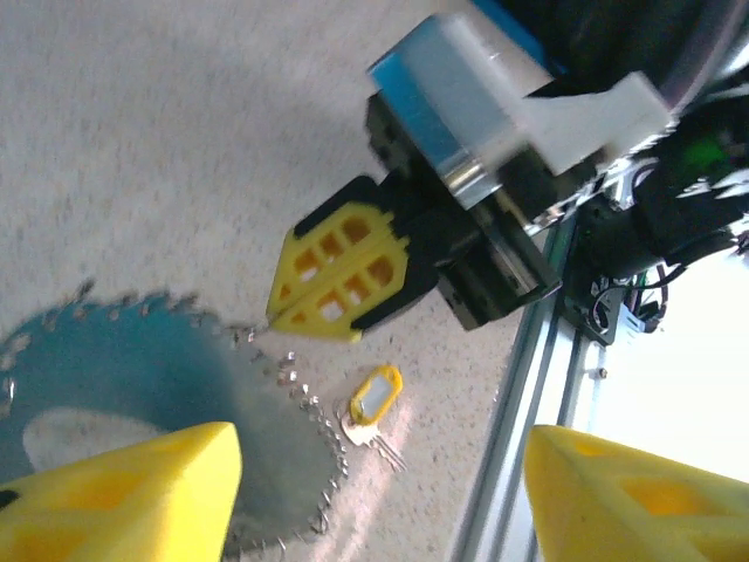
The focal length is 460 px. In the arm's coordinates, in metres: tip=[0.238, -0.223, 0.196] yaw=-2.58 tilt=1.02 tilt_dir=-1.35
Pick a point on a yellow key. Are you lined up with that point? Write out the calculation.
Yellow key: pixel (380, 389)
Where the gripper would land if lowered straight down: (214, 480)
Error right in the picture ≈ 0.099 m
Error up in the picture ≈ 0.060 m
Picture right, in the arm's axes = (cos(yaw), sin(yaw)) = (cos(-2.58), sin(-2.58)) = (-0.846, -0.533)
Picture up, in the arm's axes = (-sin(yaw), cos(yaw)) = (0.533, -0.846)
Move = error right × picture right + error up × picture up = 0.099 × (-0.846, -0.533) + 0.060 × (0.533, -0.846) = (-0.052, -0.104) m
Goal = tip + move = (0.238, -0.223) + (-0.052, -0.104) = (0.186, -0.327) m
Distance to move = √((-0.052)² + (-0.104)²) = 0.116 m
Lined up (within 0.02 m)? 0.116 ≥ 0.02, so no
